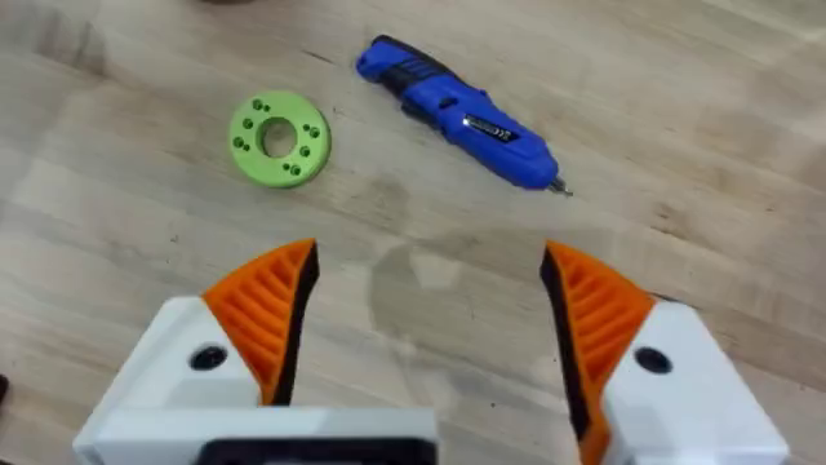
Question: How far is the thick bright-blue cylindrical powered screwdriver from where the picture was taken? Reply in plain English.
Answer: 407 millimeters, roughly.

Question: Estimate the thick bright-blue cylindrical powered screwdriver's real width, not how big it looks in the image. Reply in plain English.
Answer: I'd say 52 millimeters.

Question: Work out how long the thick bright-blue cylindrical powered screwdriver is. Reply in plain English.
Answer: That's around 218 millimeters.

